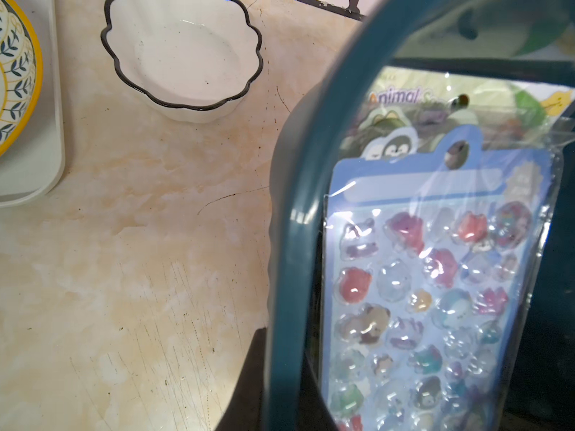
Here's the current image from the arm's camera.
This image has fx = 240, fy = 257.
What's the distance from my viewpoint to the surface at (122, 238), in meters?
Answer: Estimated at 0.199 meters.
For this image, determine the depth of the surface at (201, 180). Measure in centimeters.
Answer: Approximately 23.0 centimeters.
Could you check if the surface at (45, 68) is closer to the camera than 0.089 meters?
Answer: no
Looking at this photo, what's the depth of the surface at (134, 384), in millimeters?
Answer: That's 183 millimeters.
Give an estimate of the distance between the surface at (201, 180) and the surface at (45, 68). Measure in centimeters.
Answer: Just about 16.1 centimeters.
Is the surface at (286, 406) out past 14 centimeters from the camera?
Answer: no
